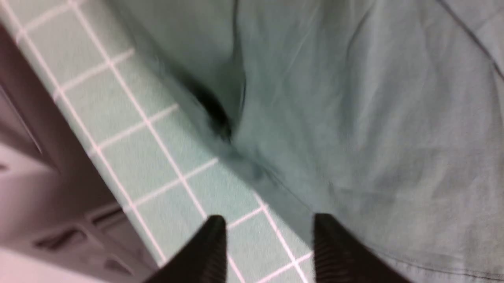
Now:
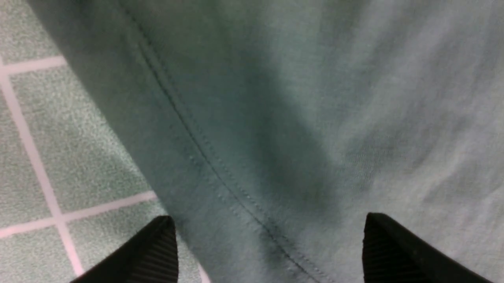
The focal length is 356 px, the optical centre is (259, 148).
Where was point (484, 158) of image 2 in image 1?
[459, 164]
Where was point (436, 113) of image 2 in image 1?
[415, 151]
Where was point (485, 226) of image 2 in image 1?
[482, 201]
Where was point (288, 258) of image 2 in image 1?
hidden
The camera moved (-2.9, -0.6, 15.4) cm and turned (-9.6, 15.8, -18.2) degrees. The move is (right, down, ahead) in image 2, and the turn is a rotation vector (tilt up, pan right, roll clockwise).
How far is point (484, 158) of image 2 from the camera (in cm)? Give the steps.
Match in image 1: (459, 164)
Lens distortion: small
Corrected for the turn = (459, 164) rotated by (9.6, -15.8, 18.2) degrees = (341, 147)
Parallax in x = 341 − 484 = -143 px
Pixels from centre = 341 − 259 = 82 px
Depth = (focal length × move right − pixels from centre × move ahead) ÷ parallax = (356 × (-2.9) − 82 × 15.4) ÷ (-143) = (-1032.4 − 1262.8) ÷ (-143) = -2295.2 ÷ (-143) = 16.1 cm
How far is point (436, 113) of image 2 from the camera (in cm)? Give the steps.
Match in image 1: (415, 151)
Lens distortion: small
Corrected for the turn = (415, 151) rotated by (9.6, -15.8, 18.2) degrees = (311, 124)
Parallax in x = 311 − 436 = -125 px
Pixels from centre = 311 − 259 = 52 px
Depth = (focal length × move right − pixels from centre × move ahead) ÷ parallax = (356 × (-2.9) − 52 × 15.4) ÷ (-125) = (-1032.4 − 800.8) ÷ (-125) = -1833.2 ÷ (-125) = 14.7 cm
